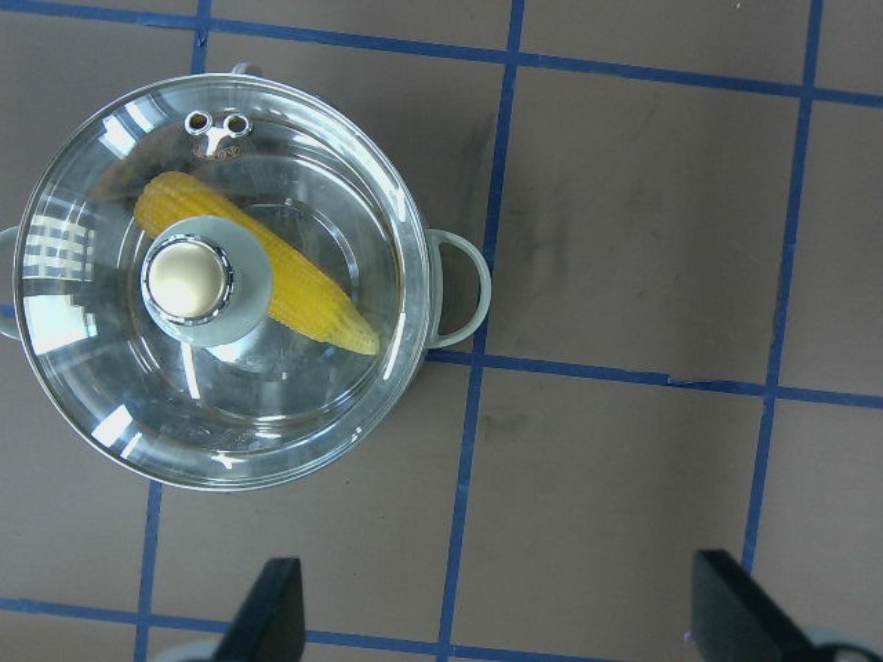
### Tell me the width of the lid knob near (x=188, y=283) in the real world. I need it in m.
Around 0.041 m across.

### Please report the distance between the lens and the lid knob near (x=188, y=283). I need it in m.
Somewhere near 0.305 m.

